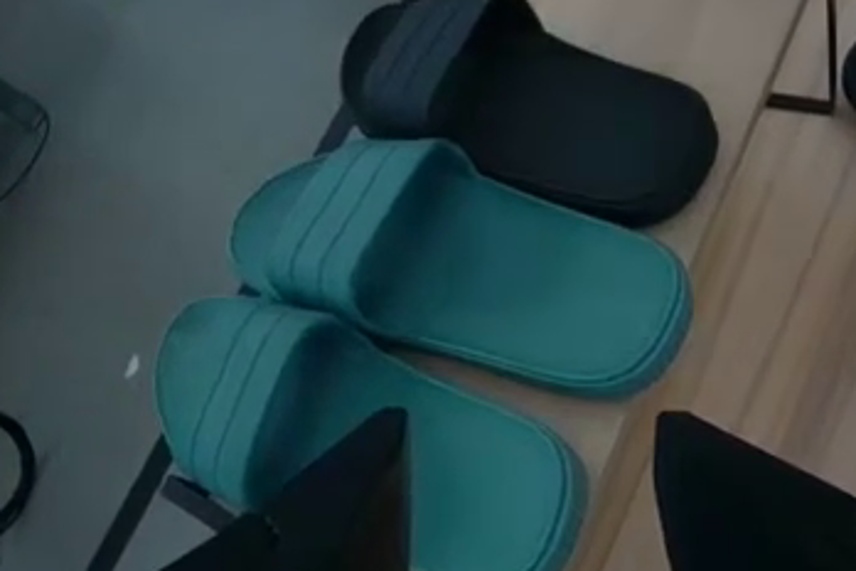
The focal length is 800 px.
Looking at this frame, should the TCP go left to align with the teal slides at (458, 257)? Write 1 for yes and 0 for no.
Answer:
1
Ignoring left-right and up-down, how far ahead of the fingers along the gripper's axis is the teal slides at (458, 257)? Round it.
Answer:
approximately 0.29 metres
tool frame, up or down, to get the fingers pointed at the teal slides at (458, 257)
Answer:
down
